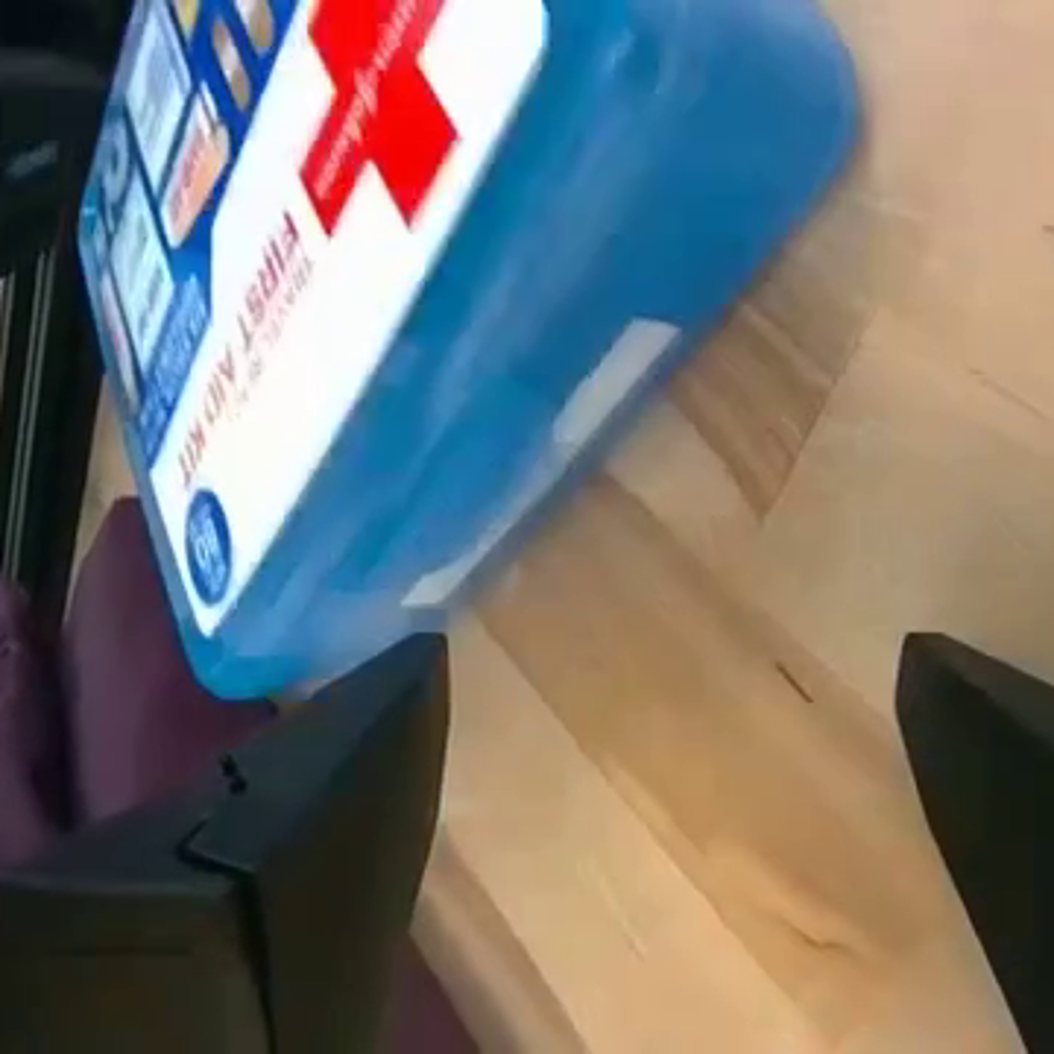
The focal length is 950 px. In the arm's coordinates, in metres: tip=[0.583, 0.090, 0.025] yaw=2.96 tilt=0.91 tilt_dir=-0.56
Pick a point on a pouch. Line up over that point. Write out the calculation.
Pouch: at (127, 698)
Going straight down, the gripper lands at: (834, 664)
Offset right in the picture ≈ -0.178 m
Offset up in the picture ≈ -0.032 m
Picture right, in the arm's axes = (cos(yaw), sin(yaw)) = (cos(2.96), sin(2.96)) = (-0.984, 0.181)
Picture up, in the arm's axes = (-sin(yaw), cos(yaw)) = (-0.181, -0.984)
Move = offset right * picture right + offset up * picture up = -0.178 * (-0.984, 0.181) + (-0.032) * (-0.181, -0.984) = (0.181, -0.001) m
Goal = tip + move = (0.583, 0.090) + (0.181, -0.001) = (0.764, 0.089) m
Length of the move = sqrt(0.181^2 + (-0.001)^2) = 0.181 m
Already lined up (within 0.02 m)? 0.181 >= 0.02, so no
